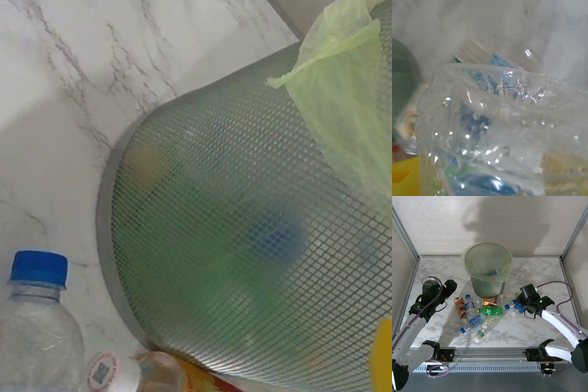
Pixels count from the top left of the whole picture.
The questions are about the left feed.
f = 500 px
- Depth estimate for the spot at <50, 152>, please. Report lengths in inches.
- about 12.7 inches
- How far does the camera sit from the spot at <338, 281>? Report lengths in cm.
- about 22.0 centimeters
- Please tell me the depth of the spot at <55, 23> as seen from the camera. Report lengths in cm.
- about 33.8 centimeters
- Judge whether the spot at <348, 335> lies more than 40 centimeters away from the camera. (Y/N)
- N
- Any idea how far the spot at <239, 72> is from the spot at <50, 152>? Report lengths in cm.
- about 13.1 centimeters
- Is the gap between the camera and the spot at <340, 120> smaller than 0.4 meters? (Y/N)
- Y
